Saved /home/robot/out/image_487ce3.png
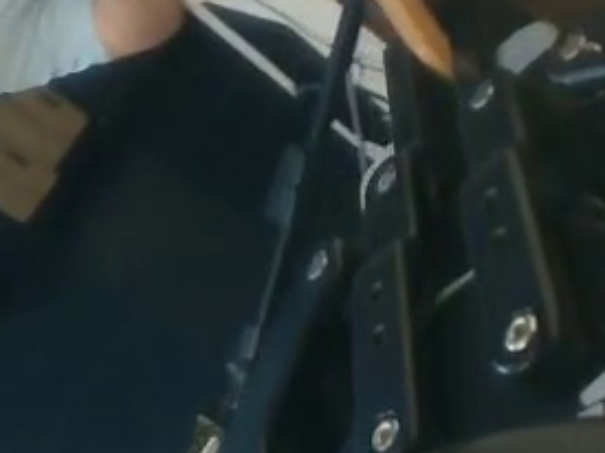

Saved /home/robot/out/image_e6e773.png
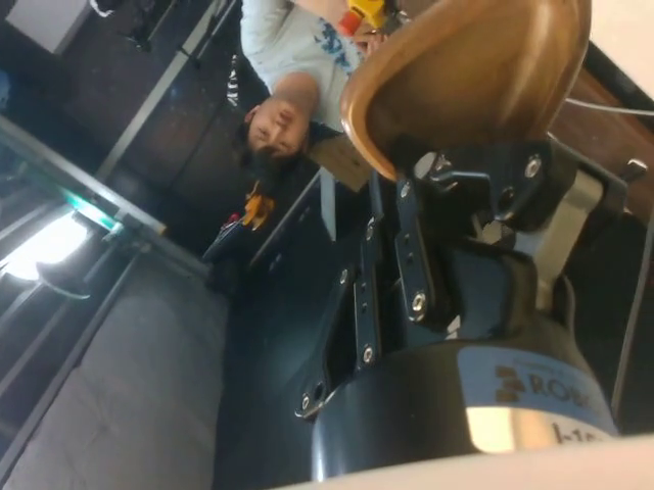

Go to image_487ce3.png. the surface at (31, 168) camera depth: 3.4 metres
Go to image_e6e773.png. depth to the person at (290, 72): 1.8 metres
